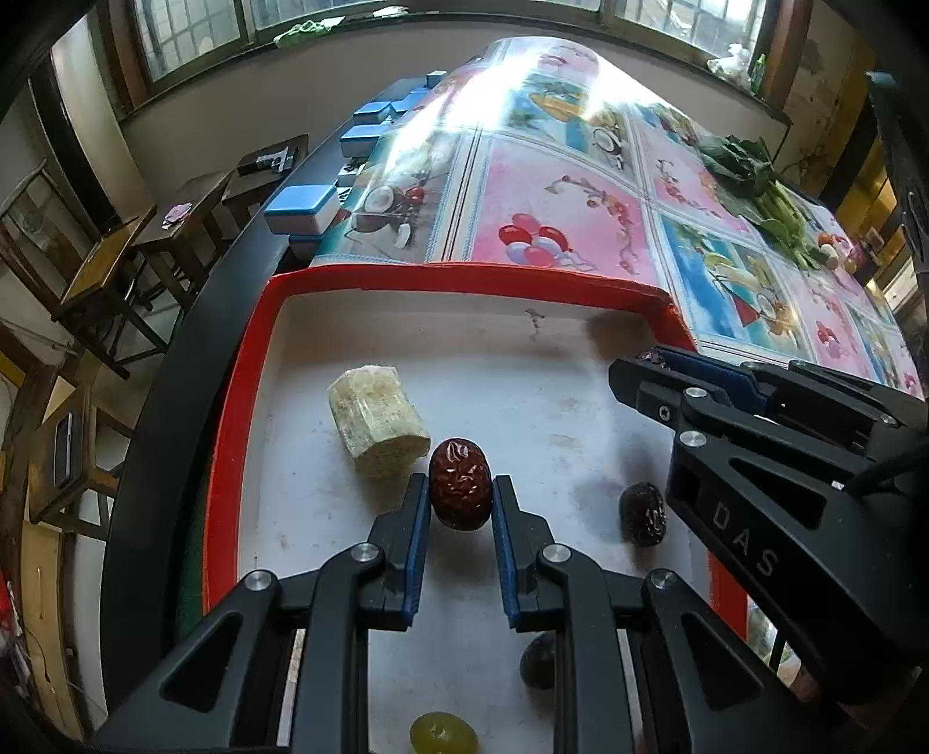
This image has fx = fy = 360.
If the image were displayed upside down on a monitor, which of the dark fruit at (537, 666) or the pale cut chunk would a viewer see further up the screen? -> the dark fruit
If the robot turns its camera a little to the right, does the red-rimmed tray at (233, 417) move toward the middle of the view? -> no
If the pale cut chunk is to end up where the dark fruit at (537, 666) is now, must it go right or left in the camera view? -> right
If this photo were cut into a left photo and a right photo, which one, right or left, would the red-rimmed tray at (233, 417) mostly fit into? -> left
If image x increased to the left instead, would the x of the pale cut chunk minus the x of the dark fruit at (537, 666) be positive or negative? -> positive
